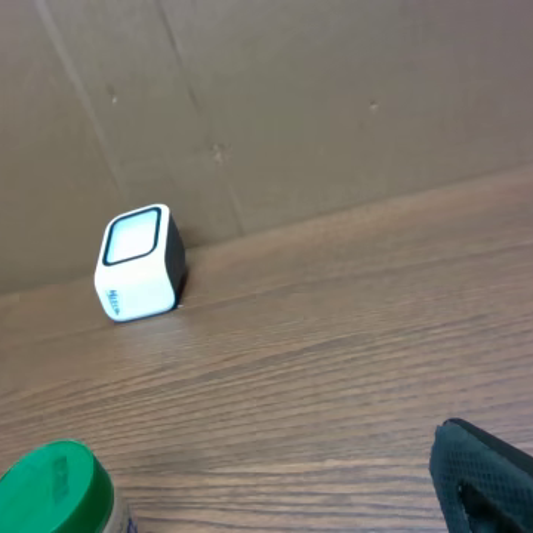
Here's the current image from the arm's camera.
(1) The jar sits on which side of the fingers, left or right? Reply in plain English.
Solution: In the photo, the jar is found to the left of the gripper.
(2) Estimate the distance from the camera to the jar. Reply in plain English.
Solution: The camera depth at the jar is 9.3 inches.
